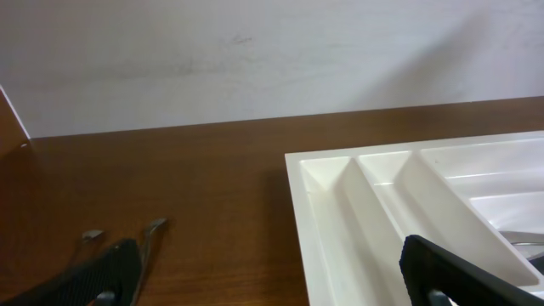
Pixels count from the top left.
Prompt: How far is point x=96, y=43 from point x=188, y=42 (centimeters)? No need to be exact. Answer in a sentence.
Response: The distance is about 18 cm.

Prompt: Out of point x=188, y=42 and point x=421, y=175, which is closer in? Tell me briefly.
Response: Closer: point x=421, y=175

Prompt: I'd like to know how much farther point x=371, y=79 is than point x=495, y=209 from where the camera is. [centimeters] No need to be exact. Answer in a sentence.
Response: It's 29 cm deeper.

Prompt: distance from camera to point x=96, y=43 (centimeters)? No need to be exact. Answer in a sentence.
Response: It's about 54 cm away.

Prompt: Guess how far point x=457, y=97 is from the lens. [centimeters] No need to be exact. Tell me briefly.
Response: Depth: 61 cm.

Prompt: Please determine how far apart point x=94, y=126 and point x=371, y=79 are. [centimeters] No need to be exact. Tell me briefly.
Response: ~62 cm

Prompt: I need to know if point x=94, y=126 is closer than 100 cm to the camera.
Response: yes

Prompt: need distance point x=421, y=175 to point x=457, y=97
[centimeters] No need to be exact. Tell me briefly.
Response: Close to 38 cm.

